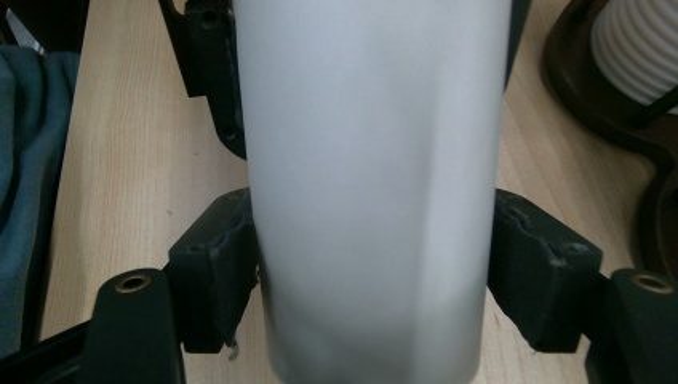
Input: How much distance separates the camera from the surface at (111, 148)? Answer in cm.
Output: about 19.1 cm
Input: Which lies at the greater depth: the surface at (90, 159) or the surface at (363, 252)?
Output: the surface at (90, 159)
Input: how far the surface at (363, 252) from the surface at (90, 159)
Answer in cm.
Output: about 19.1 cm
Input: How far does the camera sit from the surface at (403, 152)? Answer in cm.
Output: about 5.8 cm
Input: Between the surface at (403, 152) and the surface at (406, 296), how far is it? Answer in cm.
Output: about 2.7 cm
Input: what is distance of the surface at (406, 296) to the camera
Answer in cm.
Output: about 6.6 cm
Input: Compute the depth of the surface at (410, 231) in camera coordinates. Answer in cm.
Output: about 6.2 cm
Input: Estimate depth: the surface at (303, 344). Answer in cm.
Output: about 7.3 cm
